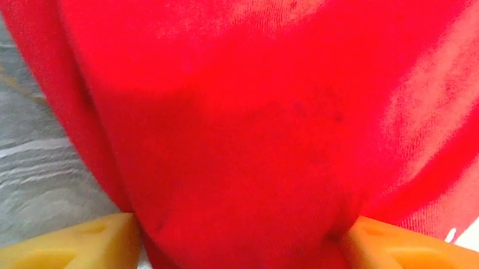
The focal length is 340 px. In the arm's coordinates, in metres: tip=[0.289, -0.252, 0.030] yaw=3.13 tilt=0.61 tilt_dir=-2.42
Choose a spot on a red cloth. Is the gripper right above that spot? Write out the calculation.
Red cloth: at (265, 69)
Where the gripper would land: (233, 232)
Offset right in the picture ≈ 0.007 m
Offset up in the picture ≈ 0.044 m
Picture right, in the arm's axes = (cos(yaw), sin(yaw)) = (cos(3.13), sin(3.13)) = (-1.000, 0.012)
Picture up, in the arm's axes = (-sin(yaw), cos(yaw)) = (-0.012, -1.000)
Move = offset right × picture right + offset up × picture up = 0.007 × (-1.000, 0.012) + 0.044 × (-0.012, -1.000) = (-0.008, -0.044) m
Goal = tip + move = (0.289, -0.252) + (-0.008, -0.044) = (0.281, -0.296) m
Length of the move = √((-0.008)² + (-0.044)²) = 0.045 m
Lined up (within 0.02 m)? 0.045 ≥ 0.02, so no
